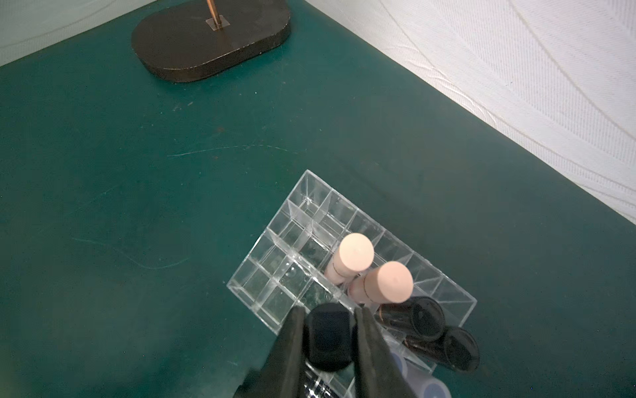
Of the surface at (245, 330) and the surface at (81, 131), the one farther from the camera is the surface at (81, 131).
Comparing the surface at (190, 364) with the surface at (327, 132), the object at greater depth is the surface at (327, 132).
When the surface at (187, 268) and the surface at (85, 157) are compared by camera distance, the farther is the surface at (85, 157).
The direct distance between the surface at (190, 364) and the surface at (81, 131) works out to 27 centimeters.
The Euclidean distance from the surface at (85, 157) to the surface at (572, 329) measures 54 centimeters.
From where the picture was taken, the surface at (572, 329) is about 23 centimeters away.
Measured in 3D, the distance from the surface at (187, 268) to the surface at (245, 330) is 8 centimeters.
